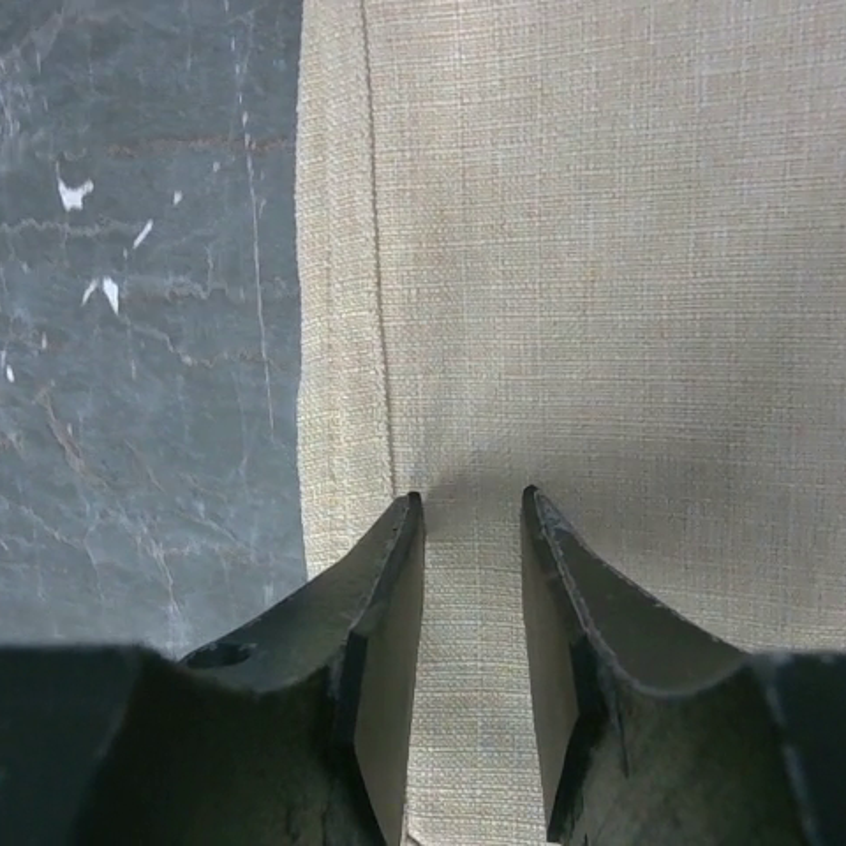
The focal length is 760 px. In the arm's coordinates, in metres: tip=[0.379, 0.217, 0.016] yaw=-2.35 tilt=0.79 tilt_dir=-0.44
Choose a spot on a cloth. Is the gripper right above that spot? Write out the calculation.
Cloth: pixel (762, 265)
Going straight down, the gripper lands at: (485, 501)
Offset right in the image: about 0.051 m
Offset up in the image: about 0.046 m
Image right, in the arm's axes = (cos(yaw), sin(yaw)) = (cos(-2.35), sin(-2.35)) = (-0.703, -0.711)
Image up, in the arm's axes = (-sin(yaw), cos(yaw)) = (0.711, -0.703)
Move = offset right * image right + offset up * image up = 0.051 * (-0.703, -0.711) + 0.046 * (0.711, -0.703) = (-0.003, -0.069) m
Target = tip + move = (0.379, 0.217) + (-0.003, -0.069) = (0.376, 0.148) m
Length of the move = sqrt((-0.003)^2 + (-0.069)^2) = 0.069 m
Lined up (within 0.02 m)? 0.069 >= 0.02, so no
